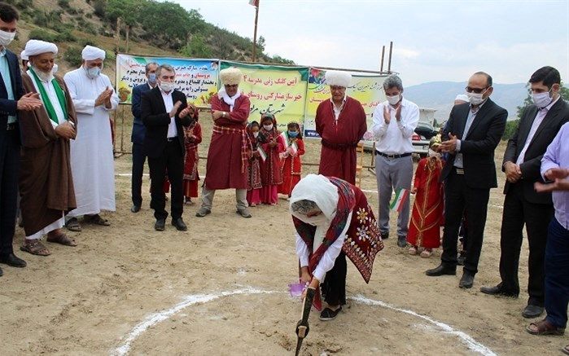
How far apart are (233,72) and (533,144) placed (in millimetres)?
3891

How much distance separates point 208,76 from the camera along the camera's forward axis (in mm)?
10538

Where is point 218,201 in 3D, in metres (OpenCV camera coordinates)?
(-1.08, 0.39, 8.18)

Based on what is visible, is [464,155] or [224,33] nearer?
[464,155]

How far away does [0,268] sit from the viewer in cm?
446

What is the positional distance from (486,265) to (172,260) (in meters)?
3.57

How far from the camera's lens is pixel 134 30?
48.8 m

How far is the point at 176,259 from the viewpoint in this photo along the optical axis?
5.28 m

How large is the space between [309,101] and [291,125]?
2114 mm

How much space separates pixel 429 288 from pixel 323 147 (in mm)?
2164

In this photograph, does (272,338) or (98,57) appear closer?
(272,338)

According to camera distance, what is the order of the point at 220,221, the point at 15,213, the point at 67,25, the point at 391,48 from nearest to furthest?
the point at 15,213
the point at 220,221
the point at 391,48
the point at 67,25

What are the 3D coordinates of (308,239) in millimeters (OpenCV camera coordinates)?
(180, 466, 3799)

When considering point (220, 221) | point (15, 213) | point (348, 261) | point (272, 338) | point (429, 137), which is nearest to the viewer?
point (272, 338)

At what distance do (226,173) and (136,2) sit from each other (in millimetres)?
52052

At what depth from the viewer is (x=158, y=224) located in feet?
20.4

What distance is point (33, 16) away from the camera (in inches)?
1419

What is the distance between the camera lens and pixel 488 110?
481 centimetres

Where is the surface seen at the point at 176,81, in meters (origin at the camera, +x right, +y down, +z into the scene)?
(-2.28, -2.04, 10.47)

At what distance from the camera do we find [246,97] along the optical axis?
22.5 feet

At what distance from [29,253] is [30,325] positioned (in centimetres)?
165

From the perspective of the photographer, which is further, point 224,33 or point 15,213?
point 224,33

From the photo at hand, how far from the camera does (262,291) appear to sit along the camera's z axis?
4.57 metres
